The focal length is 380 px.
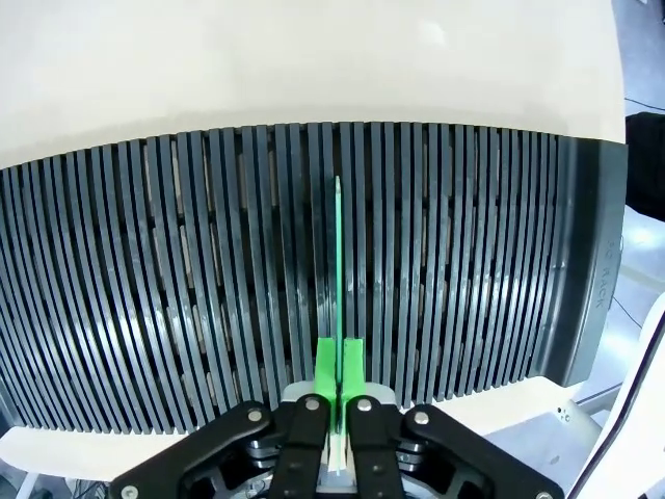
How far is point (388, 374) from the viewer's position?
8.78 inches

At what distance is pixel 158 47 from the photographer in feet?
0.545

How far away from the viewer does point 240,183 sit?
0.590ft

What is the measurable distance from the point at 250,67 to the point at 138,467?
0.622 feet

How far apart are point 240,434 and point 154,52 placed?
0.193 meters

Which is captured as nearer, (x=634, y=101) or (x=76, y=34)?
(x=76, y=34)

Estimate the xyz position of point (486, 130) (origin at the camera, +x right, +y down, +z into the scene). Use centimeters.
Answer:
(8.8, -7.3, 19.1)

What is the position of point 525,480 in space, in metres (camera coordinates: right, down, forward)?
(0.046, 0.053, 0.068)

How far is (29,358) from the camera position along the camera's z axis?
0.177 meters

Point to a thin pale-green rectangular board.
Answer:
(339, 261)

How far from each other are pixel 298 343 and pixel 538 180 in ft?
0.589

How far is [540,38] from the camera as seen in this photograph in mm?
201

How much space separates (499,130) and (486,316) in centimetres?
11.8

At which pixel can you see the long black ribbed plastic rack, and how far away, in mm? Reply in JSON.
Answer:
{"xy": [157, 261], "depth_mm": 184}

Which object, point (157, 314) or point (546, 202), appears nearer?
point (157, 314)

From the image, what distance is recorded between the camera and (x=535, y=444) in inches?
64.88

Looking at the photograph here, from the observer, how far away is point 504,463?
76 millimetres

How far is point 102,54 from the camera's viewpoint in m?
0.159
